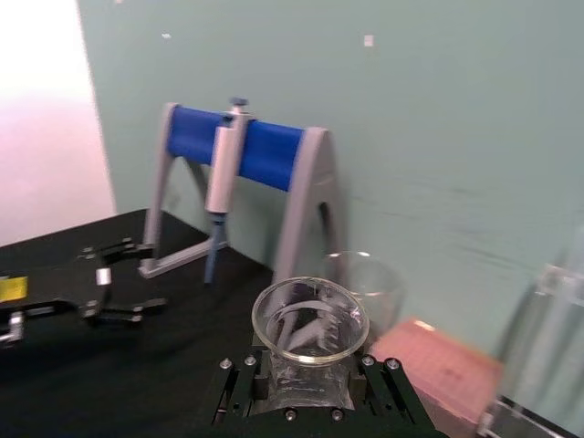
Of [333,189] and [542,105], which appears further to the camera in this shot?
[333,189]

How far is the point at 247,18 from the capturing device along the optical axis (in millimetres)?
504

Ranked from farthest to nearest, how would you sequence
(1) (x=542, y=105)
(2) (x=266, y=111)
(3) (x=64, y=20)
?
1. (3) (x=64, y=20)
2. (2) (x=266, y=111)
3. (1) (x=542, y=105)

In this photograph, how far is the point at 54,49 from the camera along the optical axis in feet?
2.804

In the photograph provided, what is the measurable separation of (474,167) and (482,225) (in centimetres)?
6.1

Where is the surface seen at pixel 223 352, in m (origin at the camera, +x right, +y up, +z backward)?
(-0.083, -0.166, -0.445)

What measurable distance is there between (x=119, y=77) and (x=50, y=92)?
202 mm

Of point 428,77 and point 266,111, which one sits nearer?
point 428,77

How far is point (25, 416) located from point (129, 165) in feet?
2.231

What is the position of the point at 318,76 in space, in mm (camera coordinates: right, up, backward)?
(36, 180, -452)

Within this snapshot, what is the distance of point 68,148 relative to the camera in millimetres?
943

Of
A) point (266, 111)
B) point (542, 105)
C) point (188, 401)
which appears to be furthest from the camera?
point (266, 111)

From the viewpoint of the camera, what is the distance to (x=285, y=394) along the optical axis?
0.140m

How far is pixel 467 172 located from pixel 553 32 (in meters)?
0.131

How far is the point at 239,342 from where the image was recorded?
1.513ft

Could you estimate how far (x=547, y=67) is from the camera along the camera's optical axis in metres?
0.294

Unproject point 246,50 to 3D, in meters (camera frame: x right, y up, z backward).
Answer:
(-0.063, 0.247, -0.523)

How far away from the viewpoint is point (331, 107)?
451mm

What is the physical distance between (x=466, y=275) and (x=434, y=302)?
0.057m

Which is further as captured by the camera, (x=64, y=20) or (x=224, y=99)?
(x=64, y=20)

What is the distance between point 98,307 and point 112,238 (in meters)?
0.400

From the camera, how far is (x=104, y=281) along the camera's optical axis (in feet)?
1.183

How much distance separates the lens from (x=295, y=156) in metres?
0.387
